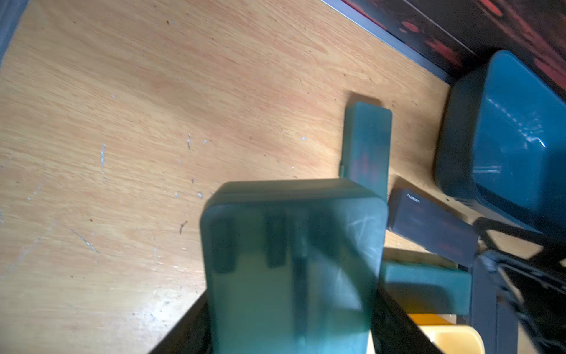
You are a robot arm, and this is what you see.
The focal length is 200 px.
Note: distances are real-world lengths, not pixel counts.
measured distance the point at (394, 327) to the point at (304, 335): 32 mm.
Euclidean the point at (264, 52)–the point at (164, 269): 290 mm.
distance from the point at (168, 145) to the point at (314, 102): 206 mm.
depth to the point at (314, 102): 301 mm.
